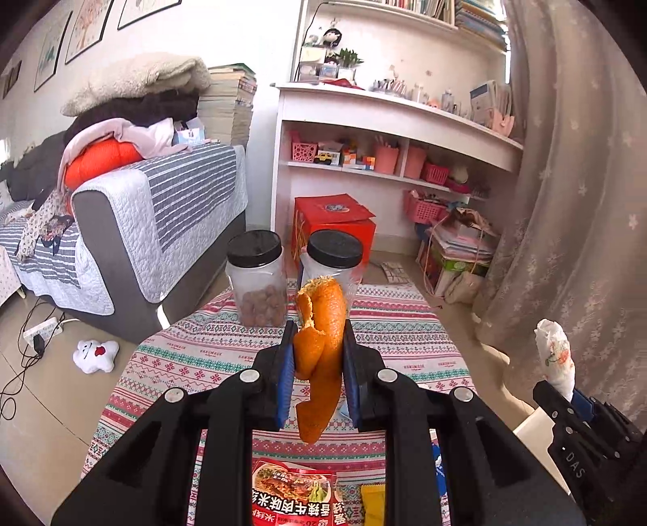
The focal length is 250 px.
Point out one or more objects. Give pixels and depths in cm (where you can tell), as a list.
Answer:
- red snack packet (295, 493)
- sofa (153, 226): 47.5 cm
- patterned cloth (194, 356): 36.3 cm
- cup (554, 356)

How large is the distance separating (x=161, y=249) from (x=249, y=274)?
313 mm

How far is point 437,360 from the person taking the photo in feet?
1.34

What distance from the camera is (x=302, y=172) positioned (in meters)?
1.13

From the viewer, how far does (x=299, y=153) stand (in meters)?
0.97

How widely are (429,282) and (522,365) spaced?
2.019 feet

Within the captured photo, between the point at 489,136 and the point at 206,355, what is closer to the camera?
the point at 206,355

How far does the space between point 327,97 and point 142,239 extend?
63.2 centimetres

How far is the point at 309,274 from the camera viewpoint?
1.298ft

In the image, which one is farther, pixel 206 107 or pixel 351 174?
pixel 351 174

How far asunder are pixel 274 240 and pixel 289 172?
2.344 feet

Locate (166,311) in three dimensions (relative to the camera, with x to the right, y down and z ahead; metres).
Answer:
(-0.411, 0.119, 0.578)

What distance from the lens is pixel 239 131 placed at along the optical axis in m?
0.87

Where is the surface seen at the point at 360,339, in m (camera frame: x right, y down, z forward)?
(0.076, 0.131, 0.440)

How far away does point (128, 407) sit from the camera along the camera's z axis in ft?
0.81

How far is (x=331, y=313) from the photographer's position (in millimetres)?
106

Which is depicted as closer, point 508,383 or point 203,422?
point 203,422

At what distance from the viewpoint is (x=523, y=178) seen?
0.60 meters
